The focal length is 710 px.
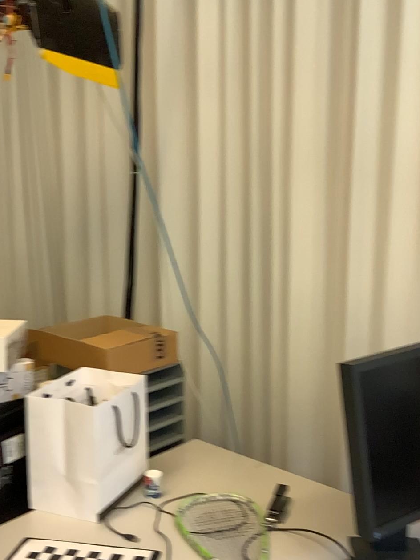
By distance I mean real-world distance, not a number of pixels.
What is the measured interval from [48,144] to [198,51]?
2.71 feet

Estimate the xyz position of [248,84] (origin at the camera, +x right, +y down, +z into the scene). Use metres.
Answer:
(0.12, -0.59, 2.19)

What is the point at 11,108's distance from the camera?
2.96 meters

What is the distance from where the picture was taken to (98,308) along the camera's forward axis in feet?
9.05

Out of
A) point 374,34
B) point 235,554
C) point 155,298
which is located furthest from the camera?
point 155,298

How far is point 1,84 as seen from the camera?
118 inches

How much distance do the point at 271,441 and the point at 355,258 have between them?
71 cm

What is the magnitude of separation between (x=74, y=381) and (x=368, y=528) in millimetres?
880

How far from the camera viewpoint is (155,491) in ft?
6.14

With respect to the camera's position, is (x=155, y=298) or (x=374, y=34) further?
(x=155, y=298)

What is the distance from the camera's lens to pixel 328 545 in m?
1.61

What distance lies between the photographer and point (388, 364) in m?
1.40

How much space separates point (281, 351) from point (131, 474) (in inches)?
25.6

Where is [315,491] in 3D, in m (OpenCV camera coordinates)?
(0.28, 0.56, 1.85)

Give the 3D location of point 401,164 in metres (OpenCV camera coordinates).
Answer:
(0.51, -0.31, 1.91)

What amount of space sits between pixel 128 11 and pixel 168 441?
1.44m

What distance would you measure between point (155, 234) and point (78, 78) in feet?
2.26

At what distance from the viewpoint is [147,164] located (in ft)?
8.10

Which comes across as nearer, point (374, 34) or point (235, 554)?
point (235, 554)

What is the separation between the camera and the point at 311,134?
2064 mm

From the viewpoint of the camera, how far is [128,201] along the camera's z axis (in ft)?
8.51

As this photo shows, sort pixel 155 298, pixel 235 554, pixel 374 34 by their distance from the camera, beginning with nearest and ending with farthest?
pixel 235 554 < pixel 374 34 < pixel 155 298
